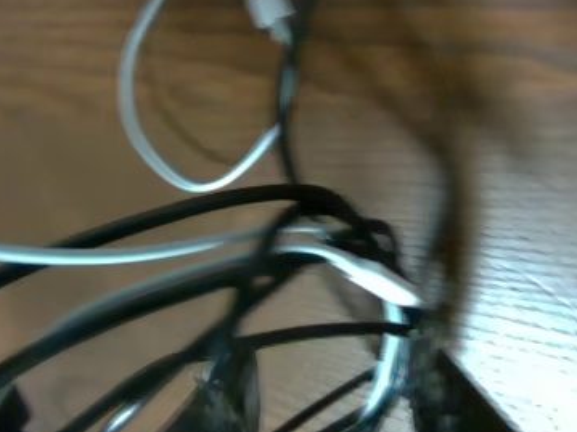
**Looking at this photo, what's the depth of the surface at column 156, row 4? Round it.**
26 cm

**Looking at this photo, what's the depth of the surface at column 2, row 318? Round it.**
45 cm

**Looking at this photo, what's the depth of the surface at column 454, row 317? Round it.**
20 cm

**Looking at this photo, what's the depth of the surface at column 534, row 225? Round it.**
18 cm

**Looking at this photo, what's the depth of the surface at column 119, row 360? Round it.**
35 cm

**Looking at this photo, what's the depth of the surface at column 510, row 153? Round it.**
18 cm

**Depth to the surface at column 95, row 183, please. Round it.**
32 cm

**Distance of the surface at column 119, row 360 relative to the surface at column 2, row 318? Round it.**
16 cm

